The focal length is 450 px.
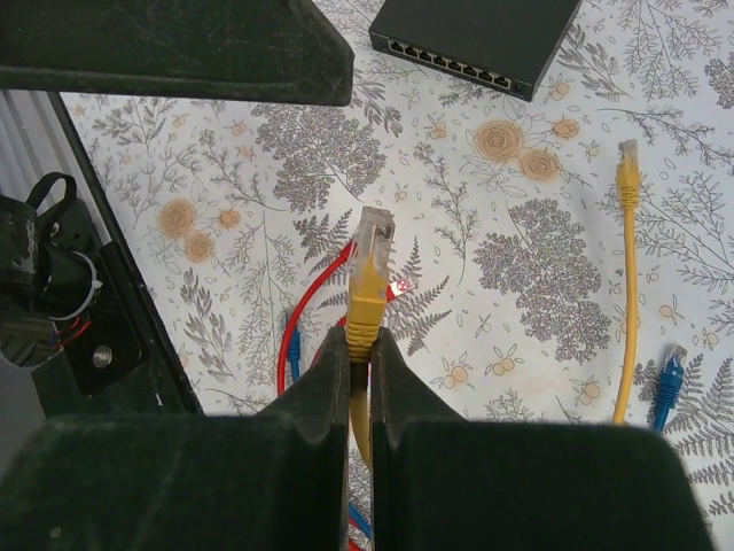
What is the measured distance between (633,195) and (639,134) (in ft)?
0.211

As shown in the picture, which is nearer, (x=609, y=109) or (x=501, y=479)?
(x=501, y=479)

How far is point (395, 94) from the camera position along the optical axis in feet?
1.355

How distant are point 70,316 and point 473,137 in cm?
39.4

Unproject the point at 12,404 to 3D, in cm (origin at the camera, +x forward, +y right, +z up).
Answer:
(41.9, -33.4, -11.6)

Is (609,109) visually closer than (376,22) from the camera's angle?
Yes

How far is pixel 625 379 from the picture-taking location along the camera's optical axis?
300mm

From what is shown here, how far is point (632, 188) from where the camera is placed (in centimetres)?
33.2

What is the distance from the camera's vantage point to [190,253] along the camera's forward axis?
1.366ft

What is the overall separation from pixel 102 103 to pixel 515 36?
1.396 feet

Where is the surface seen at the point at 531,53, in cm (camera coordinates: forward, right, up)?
(36.8, 13.5, 18.7)

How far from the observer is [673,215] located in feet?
1.114

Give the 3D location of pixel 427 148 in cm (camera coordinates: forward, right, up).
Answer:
(39.3, 5.2, 11.5)

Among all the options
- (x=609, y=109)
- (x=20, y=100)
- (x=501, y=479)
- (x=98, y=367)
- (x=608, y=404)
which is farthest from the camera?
(x=20, y=100)

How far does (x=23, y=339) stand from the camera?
16.99 inches

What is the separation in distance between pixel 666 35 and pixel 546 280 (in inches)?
9.33

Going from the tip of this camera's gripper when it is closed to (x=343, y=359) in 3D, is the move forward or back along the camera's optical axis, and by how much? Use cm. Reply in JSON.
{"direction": "back", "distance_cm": 3.7}

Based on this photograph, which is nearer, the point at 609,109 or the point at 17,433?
the point at 609,109

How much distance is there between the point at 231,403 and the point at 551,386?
254 mm

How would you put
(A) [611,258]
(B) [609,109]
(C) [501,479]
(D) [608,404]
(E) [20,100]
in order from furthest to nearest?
1. (E) [20,100]
2. (B) [609,109]
3. (A) [611,258]
4. (D) [608,404]
5. (C) [501,479]

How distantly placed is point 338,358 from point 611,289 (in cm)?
29.4

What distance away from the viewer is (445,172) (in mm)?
385

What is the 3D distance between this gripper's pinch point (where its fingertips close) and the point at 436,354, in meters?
0.212

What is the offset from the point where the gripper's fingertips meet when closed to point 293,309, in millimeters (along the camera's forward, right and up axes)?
(225, -60, -5)

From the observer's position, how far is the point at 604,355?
1.071 ft

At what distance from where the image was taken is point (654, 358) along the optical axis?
1.048 feet

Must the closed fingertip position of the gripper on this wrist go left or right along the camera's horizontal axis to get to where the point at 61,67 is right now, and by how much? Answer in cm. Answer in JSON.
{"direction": "left", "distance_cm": 5.9}
